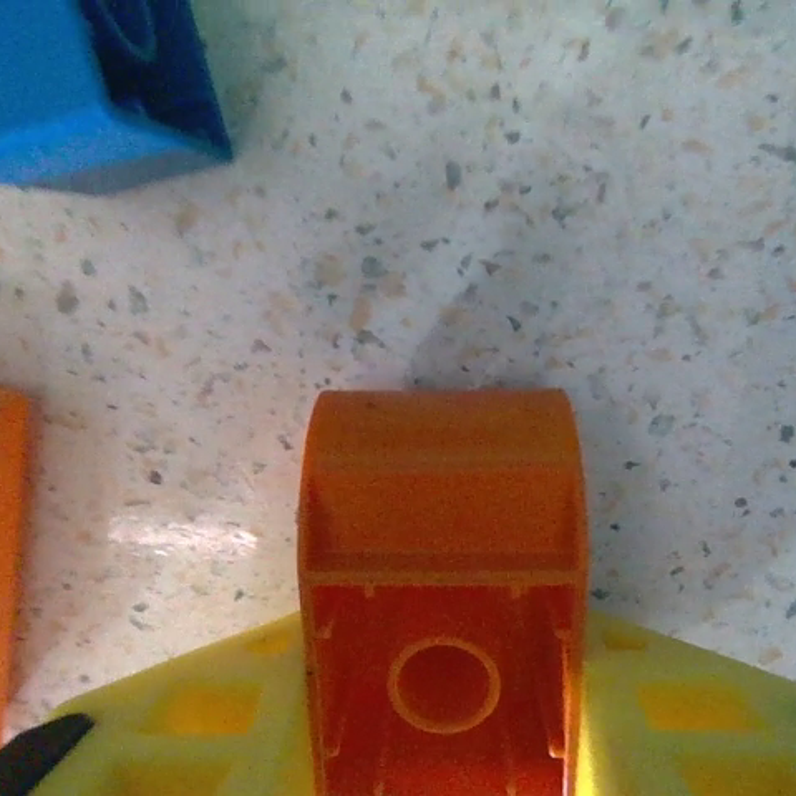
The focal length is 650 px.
(1) Cropping slivers off the image's upper edge, which object is lost sooner, the blue lego at 43,83 or the curved orange lego at 441,564?
[a] the blue lego [b] the curved orange lego
Solution: a
(2) Suppose the blue lego at 43,83 gets towed away from the curved orange lego at 441,564. Which side of the blue lego at 43,83 is at the front, right or left?
[a] right [b] left
Solution: b
(3) Which half of the photo, left or right, would you crop off to get rid of the blue lego at 43,83?
[a] left [b] right
Solution: a
